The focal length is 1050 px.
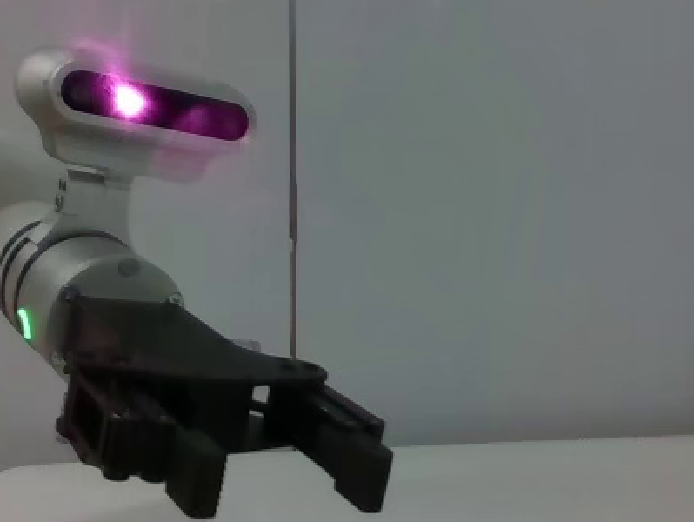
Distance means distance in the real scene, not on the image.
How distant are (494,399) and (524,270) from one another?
0.11m

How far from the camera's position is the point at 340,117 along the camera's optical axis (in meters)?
0.77

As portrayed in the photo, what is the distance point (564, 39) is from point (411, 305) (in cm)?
22.9

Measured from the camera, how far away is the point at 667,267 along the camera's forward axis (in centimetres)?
82.6

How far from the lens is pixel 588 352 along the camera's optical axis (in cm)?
83.4

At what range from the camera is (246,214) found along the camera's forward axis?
0.78 metres

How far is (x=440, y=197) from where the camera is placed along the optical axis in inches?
31.23

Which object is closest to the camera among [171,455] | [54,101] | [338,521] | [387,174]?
[171,455]

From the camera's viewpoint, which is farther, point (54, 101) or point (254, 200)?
point (254, 200)

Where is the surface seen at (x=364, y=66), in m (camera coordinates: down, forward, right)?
(-0.141, 0.765, 0.013)

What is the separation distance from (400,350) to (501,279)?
0.314ft

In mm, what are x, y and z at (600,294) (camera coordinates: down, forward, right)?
(27, 824, 199)

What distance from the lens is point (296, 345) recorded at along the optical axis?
2.641ft

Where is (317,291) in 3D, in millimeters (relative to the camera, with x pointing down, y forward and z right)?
(23, 798, -22)

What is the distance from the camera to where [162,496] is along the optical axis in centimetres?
71.0

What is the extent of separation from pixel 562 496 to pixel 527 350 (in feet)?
0.44

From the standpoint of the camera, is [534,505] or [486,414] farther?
[486,414]

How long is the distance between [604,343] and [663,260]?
80 mm

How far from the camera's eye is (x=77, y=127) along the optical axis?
466 millimetres

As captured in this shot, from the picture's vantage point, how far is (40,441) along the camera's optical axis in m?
0.79

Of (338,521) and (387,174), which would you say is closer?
(338,521)

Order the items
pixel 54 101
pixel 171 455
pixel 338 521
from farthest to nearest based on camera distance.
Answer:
pixel 338 521, pixel 54 101, pixel 171 455

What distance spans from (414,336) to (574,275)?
0.13 m
